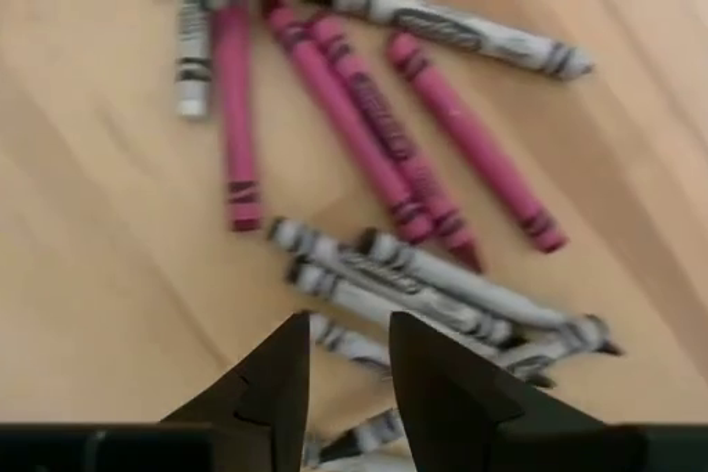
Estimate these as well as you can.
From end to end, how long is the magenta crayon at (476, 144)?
Approximately 82 millimetres.
